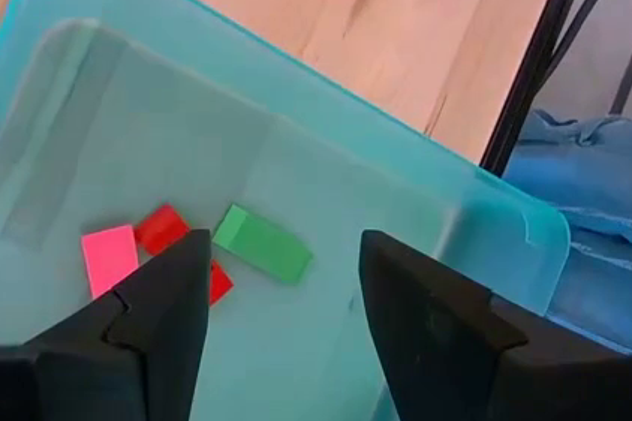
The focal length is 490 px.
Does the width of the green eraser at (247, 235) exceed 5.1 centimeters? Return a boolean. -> false
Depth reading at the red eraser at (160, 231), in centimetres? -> 21.3 centimeters
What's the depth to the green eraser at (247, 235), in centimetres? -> 23.1 centimeters
